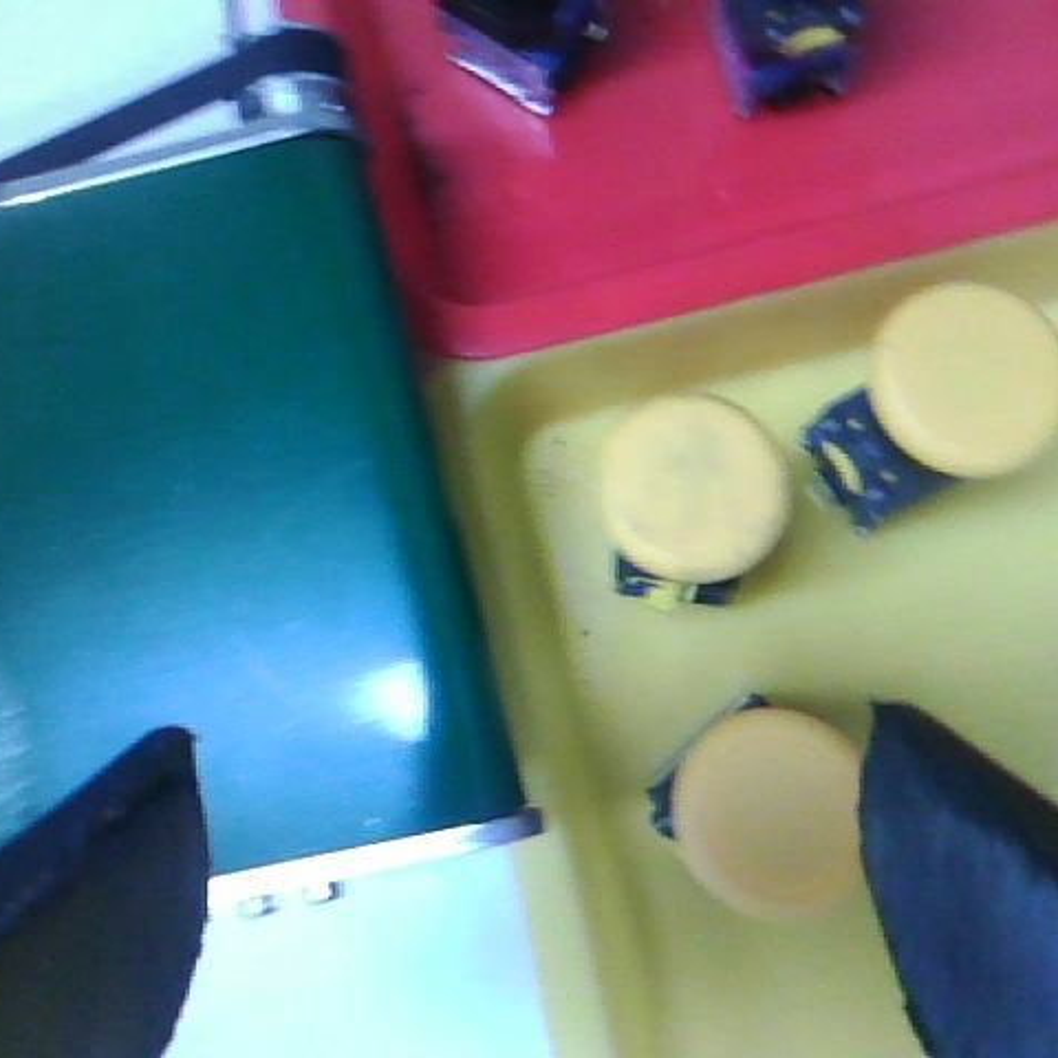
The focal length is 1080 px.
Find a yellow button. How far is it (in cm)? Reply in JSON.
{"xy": [968, 375], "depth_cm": 21.3}
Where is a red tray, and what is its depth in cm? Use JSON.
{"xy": [999, 115], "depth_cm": 30.1}
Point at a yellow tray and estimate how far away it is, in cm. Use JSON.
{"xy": [1048, 607], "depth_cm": 28.0}
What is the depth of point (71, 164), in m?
0.247
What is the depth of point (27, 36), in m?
0.329
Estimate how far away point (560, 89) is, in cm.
30.5
